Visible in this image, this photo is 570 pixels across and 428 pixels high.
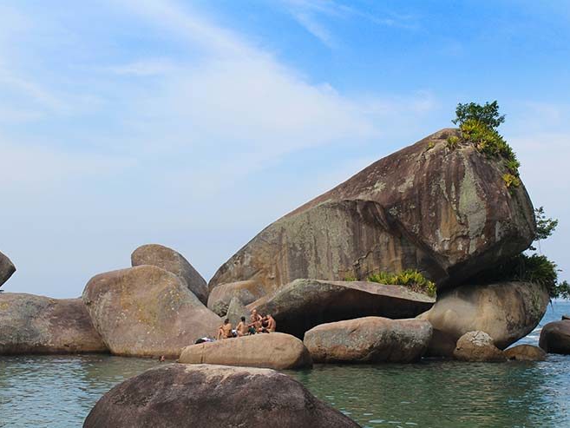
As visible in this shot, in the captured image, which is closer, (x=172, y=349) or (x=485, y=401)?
(x=485, y=401)

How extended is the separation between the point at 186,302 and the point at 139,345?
2.28 m

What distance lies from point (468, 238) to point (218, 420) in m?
20.2

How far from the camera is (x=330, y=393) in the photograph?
17434 millimetres

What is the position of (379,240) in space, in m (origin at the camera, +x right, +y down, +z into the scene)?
(3.97, 1.09, 30.79)

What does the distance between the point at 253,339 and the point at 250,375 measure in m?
11.2

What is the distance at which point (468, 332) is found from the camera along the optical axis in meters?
27.9

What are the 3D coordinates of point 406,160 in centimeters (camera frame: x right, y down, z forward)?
(504, -223, 3043)

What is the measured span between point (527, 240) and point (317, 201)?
908 cm

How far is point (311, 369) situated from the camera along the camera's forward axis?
22.0 metres

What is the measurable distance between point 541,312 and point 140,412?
907 inches

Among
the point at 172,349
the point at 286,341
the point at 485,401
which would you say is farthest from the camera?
the point at 172,349

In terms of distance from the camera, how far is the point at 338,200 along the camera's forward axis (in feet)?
104

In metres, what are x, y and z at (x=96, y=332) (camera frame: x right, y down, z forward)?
(-7.44, 4.66, 28.88)

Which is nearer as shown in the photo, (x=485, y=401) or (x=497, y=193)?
(x=485, y=401)

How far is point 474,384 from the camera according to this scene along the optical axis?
19849mm

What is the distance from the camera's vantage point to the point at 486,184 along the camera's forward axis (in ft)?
92.9

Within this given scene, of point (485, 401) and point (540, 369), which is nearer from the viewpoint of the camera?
point (485, 401)

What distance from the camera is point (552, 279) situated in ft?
103

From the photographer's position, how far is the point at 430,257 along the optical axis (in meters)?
29.9

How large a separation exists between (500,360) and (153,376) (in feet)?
60.2

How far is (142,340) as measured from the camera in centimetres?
2654

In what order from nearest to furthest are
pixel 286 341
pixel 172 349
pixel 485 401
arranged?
pixel 485 401 < pixel 286 341 < pixel 172 349
